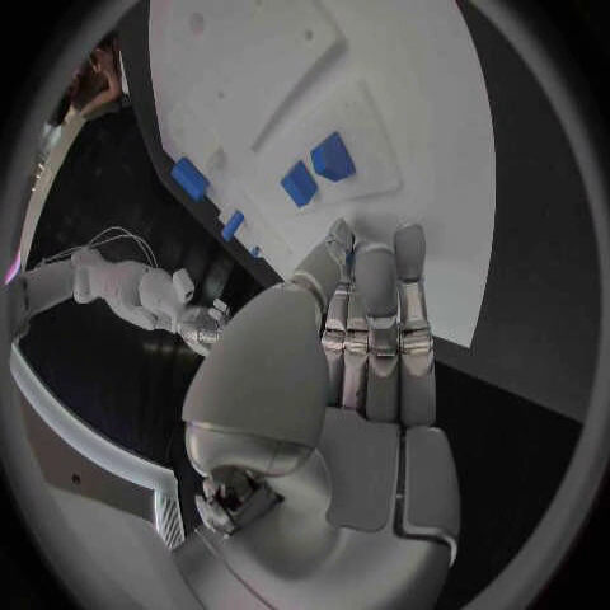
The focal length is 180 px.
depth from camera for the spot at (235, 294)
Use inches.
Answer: 44.9 inches.
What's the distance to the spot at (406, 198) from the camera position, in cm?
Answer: 8.8 centimetres.
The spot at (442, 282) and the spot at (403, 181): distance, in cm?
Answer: 7.9 centimetres.
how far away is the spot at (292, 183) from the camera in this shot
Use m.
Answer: 0.104 metres.
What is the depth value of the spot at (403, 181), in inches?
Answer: 3.2 inches.
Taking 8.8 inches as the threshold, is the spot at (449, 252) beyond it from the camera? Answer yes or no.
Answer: No.
